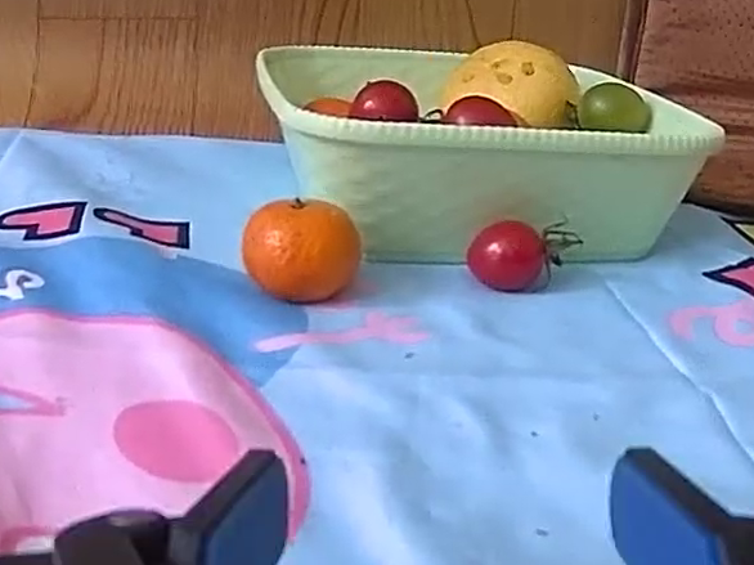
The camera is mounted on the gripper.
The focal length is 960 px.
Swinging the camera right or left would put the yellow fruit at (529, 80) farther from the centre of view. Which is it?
left
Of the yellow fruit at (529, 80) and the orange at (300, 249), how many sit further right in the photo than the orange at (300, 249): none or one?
one
